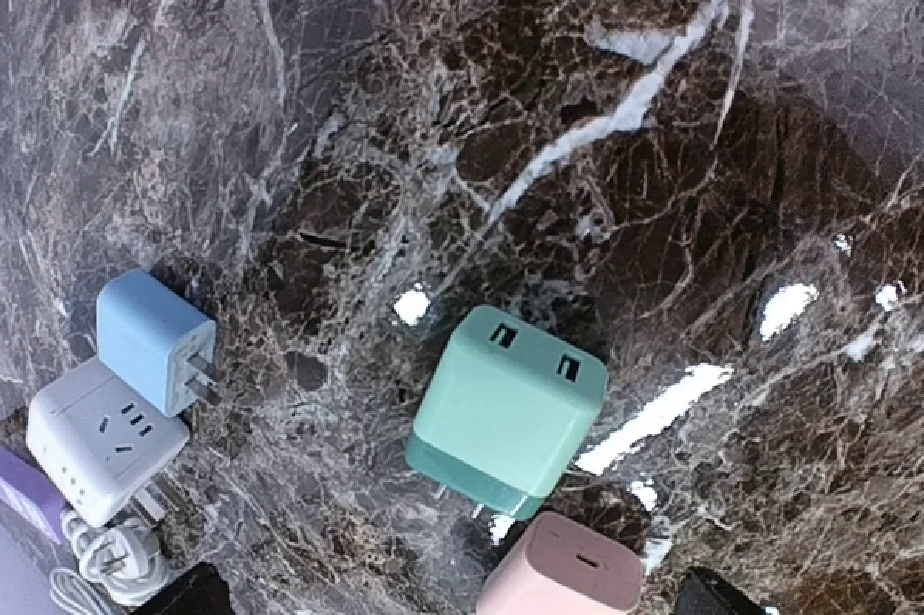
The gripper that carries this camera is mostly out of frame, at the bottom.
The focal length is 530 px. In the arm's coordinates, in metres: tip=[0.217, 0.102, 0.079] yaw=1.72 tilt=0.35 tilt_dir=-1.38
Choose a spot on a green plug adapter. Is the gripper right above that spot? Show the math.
Green plug adapter: at (509, 410)
Spot straight below the gripper: (513, 468)
Gap right in the image ≈ -0.003 m
Gap up in the image ≈ 0.017 m
Image right, in the arm's axes = (cos(yaw), sin(yaw)) = (cos(1.72), sin(1.72)) = (-0.149, 0.989)
Image up, in the arm's axes = (-sin(yaw), cos(yaw)) = (-0.989, -0.149)
Move = gap right * image right + gap up * image up = -0.003 * (-0.149, 0.989) + 0.017 * (-0.989, -0.149) = (-0.016, -0.005) m
Target = tip + move = (0.217, 0.102) + (-0.016, -0.005) = (0.201, 0.097) m
Length of the move = sqrt((-0.016)^2 + (-0.005)^2) = 0.017 m
Lined up (within 0.02 m)? 0.017 < 0.02, so yes
